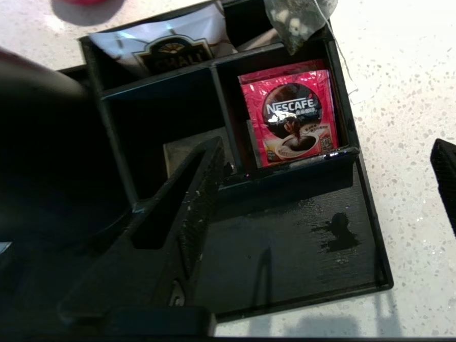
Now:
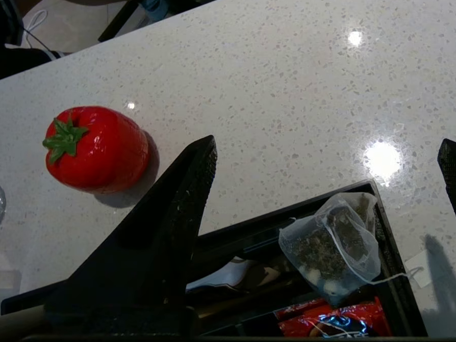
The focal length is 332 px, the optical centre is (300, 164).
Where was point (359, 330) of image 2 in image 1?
[305, 97]
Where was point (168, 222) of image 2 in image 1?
on the gripper
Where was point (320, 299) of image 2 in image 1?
[279, 68]
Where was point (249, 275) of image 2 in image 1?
[222, 40]
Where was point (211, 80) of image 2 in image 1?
out of view
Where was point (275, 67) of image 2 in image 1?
out of view
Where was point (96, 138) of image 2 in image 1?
out of view
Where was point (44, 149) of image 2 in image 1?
out of view
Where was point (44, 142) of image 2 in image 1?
out of view
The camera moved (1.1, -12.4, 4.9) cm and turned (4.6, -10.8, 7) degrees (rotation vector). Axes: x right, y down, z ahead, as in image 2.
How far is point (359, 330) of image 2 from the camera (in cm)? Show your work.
Same point in image 1: (305, 97)
Lens distortion: small
Corrected for the turn = (305, 97) rotated by (-4.6, 10.8, -7) degrees = (361, 119)
Shift in y = 119 - 330 = -211 px
Pixels from centre = 119 - 164 = -45 px
Depth = (focal length * move down - pixels from centre * move ahead) / shift = (332 * (-12.4) - (-45) * 4.9) / (-211) = (-4116.8 - (-220.5)) / (-211) = -3896.3 / (-211) = 18.5 cm
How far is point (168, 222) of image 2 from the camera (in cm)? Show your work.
Same point in image 1: it moves with the camera, so can't triangulate
Depth: about 8.1 cm
